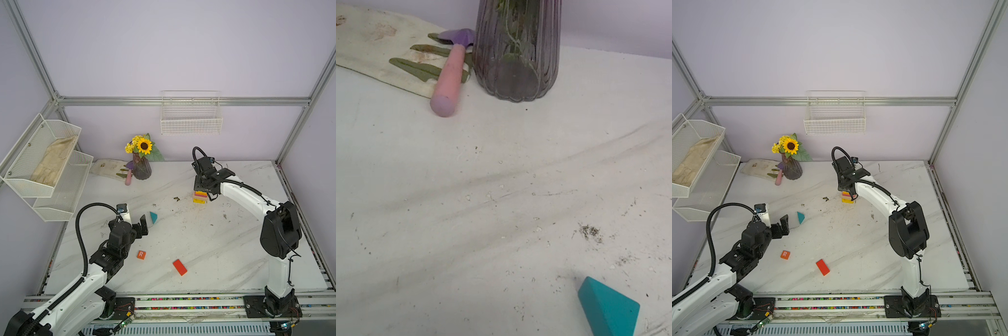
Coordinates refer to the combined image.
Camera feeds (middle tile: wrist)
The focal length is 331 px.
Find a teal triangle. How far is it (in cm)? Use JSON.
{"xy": [609, 322], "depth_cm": 21.9}
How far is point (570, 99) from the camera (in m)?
0.41
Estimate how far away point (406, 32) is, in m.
0.43
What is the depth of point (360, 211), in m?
0.28
